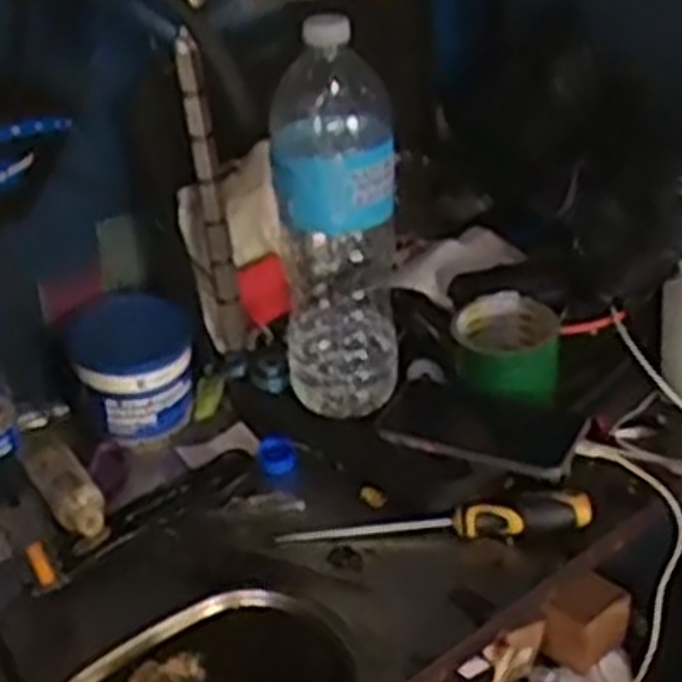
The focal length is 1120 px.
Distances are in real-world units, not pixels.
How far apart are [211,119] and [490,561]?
0.396 m

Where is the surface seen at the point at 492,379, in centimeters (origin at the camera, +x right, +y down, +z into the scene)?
(12.2, 3.1, 90.8)

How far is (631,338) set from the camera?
961 mm

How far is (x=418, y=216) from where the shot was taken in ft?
3.676

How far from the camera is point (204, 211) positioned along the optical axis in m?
0.895

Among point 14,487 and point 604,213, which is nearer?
point 14,487

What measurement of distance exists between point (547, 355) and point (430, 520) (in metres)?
0.166

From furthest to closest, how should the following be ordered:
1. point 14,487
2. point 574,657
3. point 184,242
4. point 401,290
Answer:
1. point 574,657
2. point 401,290
3. point 184,242
4. point 14,487

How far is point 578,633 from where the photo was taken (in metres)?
1.267

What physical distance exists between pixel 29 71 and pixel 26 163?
6.8 cm

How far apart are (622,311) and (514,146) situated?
7.07 inches

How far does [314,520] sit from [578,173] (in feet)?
1.241

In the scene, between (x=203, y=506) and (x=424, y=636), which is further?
(x=203, y=506)

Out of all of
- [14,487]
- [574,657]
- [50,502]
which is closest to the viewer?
[14,487]

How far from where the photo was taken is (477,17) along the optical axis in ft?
3.562

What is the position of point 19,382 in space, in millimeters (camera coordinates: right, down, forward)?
(-270, 35, 927)

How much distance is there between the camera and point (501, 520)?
0.851 m

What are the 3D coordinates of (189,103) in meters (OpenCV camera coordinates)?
(-0.115, -0.180, 0.851)

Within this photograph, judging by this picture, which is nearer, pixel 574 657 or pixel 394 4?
pixel 394 4

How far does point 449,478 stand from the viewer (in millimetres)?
850

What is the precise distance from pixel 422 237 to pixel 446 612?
45.1 cm

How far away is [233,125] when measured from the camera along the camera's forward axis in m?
0.835

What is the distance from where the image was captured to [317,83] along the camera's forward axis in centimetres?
78.7
